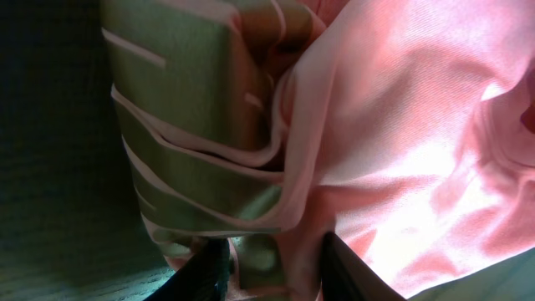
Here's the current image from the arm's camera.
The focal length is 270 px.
how far to the pink fabric at x=405, y=88 from gripper tips in each direction
Answer:
Right by 0.05 m / up by 0.05 m / forward by 0.02 m
